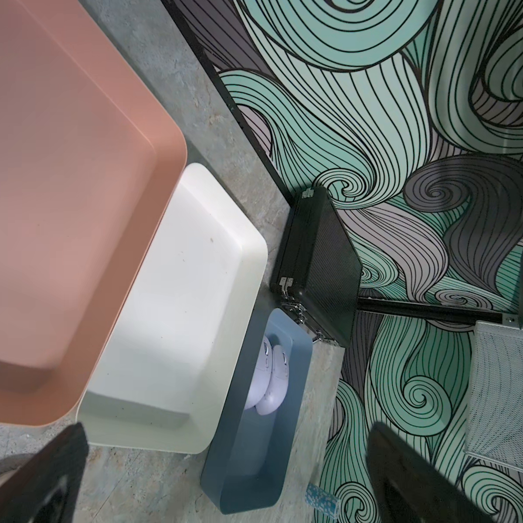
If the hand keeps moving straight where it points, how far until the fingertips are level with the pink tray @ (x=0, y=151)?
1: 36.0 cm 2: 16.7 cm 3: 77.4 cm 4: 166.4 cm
2
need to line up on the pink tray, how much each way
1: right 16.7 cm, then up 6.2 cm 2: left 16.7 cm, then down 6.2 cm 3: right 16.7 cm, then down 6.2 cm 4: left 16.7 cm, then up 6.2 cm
4
